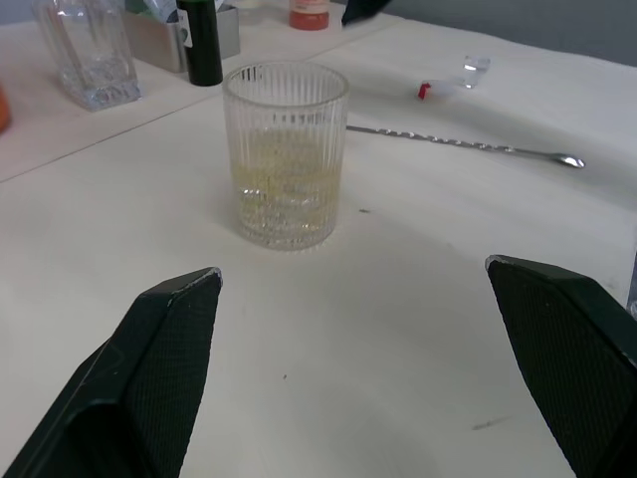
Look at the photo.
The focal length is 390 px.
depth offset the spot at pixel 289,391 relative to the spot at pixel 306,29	-0.425 m.
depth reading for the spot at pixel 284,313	0.214 m.
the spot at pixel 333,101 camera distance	0.201 m.
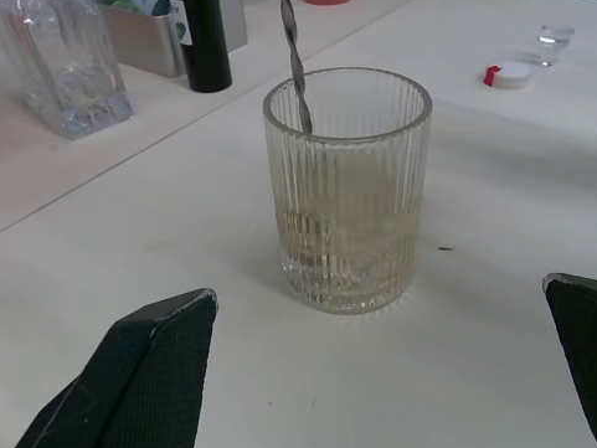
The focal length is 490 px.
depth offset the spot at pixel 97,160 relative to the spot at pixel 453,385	0.169 m.
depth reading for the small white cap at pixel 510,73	0.404 m.
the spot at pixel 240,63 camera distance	0.483 m.
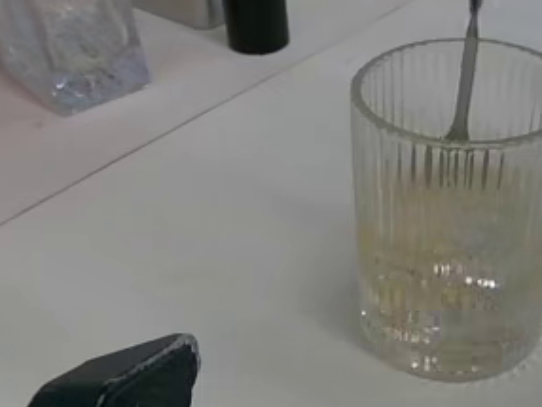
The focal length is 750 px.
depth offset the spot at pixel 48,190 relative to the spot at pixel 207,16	-0.118 m.
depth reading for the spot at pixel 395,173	0.211 m.
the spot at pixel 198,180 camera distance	0.368 m.
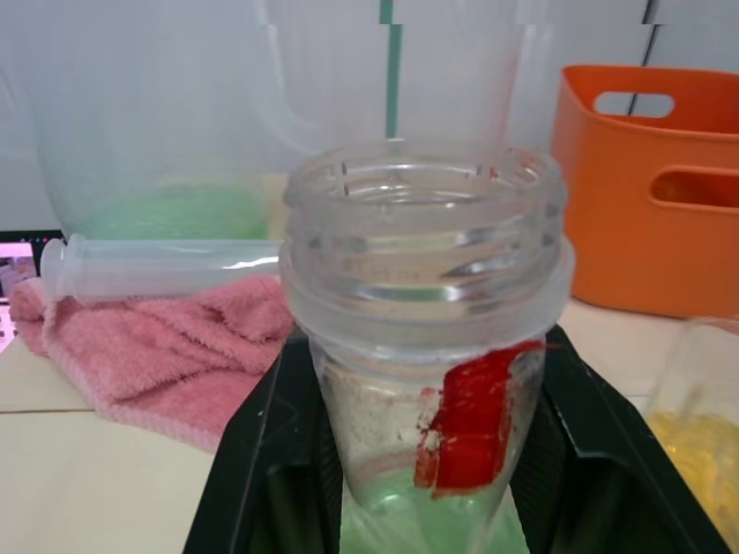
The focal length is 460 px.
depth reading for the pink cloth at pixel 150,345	0.298 m.
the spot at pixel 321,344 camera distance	0.063 m.
